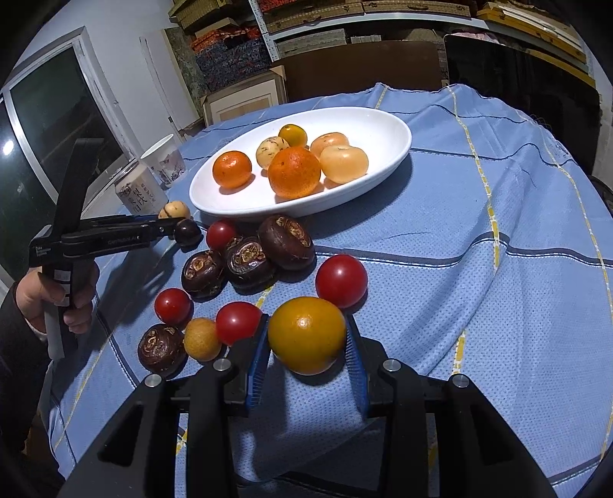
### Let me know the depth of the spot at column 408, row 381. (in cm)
6.6 centimeters

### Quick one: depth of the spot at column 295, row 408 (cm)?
11.0 centimeters

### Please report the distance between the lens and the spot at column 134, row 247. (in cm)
15.6 centimeters

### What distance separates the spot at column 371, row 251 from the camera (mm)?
162 millimeters

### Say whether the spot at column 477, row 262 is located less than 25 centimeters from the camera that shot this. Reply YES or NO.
YES

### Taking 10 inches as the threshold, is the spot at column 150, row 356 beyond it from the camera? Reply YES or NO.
NO

